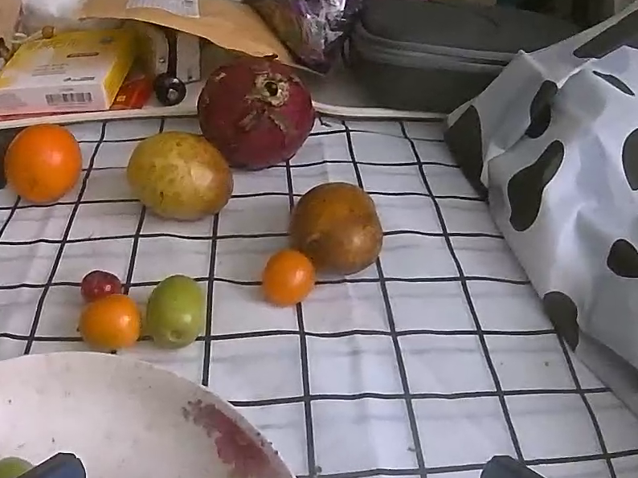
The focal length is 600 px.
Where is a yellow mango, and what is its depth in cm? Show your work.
Position in the image: (178, 175)
Opposite edges: (127, 176), (231, 176)
Apparent span = 231 - 127 = 104 px
Actual span ≈ 6.1 cm
Distance from the camera = focal length * actual span / apparent span = 600 * 6.1 / 104 = 35.2 cm
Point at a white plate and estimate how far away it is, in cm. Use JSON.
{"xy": [132, 398], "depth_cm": 24.3}
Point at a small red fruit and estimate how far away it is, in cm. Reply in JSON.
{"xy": [102, 283], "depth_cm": 30.0}
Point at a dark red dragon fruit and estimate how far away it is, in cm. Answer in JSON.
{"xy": [257, 113], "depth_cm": 35.5}
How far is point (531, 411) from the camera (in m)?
0.265
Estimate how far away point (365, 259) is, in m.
0.309
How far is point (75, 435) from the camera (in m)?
0.243
